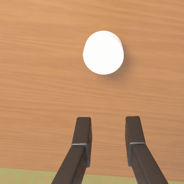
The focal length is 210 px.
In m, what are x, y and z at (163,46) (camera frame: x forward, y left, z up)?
(0.275, -0.095, 0.060)

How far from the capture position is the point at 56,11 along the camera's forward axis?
0.264m

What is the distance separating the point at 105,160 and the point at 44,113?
0.461ft

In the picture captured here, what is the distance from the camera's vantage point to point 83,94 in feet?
1.045

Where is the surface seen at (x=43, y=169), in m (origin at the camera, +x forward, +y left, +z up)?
(0.403, 0.090, -0.144)

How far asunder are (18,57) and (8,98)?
7.1 centimetres

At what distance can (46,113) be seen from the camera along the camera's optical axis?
0.340 meters

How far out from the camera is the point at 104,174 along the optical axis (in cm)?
40.2

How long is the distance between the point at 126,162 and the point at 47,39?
252 millimetres

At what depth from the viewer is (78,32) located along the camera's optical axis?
0.274 meters

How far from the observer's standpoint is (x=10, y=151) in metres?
0.385

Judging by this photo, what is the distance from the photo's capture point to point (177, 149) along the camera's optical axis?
36.1cm

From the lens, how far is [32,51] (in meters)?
0.291
